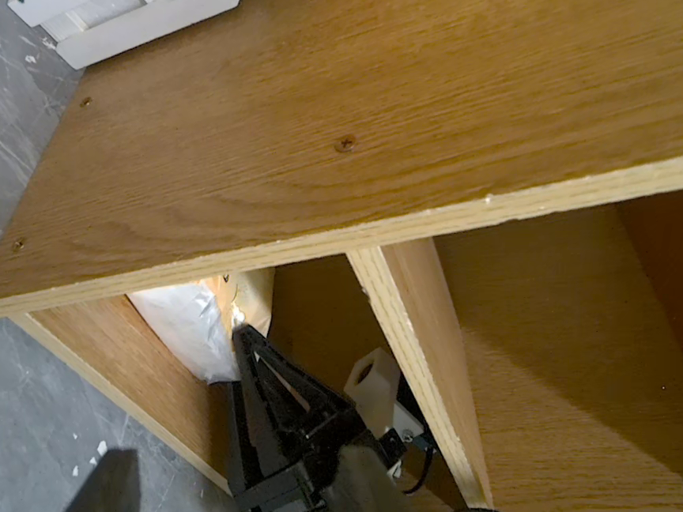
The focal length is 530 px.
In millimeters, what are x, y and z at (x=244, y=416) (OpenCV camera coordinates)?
(-63, 91, 337)

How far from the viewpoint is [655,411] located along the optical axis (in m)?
0.419

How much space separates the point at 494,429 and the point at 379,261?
296 mm

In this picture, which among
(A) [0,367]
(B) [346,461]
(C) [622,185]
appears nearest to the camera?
(B) [346,461]

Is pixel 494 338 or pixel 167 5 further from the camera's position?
pixel 494 338

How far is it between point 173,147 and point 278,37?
0.234 feet

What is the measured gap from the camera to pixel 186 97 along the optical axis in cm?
24.0

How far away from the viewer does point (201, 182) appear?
0.669 ft

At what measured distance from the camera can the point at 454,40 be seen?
203 mm

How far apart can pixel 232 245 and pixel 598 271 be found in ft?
1.244

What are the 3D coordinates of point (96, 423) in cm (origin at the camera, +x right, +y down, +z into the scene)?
(-13.0, 8.2, 27.1)

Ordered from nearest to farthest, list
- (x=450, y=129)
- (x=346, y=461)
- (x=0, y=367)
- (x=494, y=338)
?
(x=346, y=461)
(x=450, y=129)
(x=0, y=367)
(x=494, y=338)

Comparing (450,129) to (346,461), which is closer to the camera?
(346,461)

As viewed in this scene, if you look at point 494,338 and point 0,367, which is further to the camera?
point 494,338

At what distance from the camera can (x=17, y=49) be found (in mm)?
243

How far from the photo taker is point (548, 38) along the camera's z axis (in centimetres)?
19.0

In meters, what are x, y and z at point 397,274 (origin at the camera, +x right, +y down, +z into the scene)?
(0.018, 0.005, 0.201)

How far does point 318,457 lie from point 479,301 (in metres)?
0.246

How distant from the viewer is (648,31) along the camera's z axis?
179 mm

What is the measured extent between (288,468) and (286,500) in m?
0.020

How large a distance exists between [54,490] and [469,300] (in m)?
0.356

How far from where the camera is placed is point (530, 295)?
0.484 m

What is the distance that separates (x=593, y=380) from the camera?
0.438m
